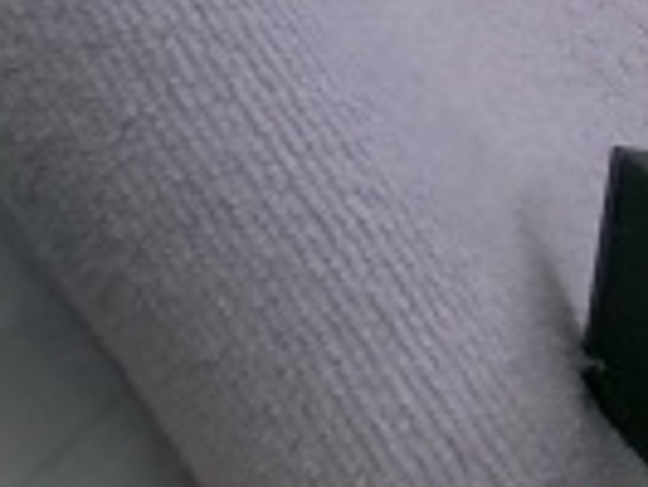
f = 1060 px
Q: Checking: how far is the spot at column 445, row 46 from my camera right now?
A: approximately 10.0 centimeters
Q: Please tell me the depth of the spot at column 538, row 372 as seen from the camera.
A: approximately 8.9 centimeters
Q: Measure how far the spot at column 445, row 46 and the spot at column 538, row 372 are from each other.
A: approximately 3.1 centimeters
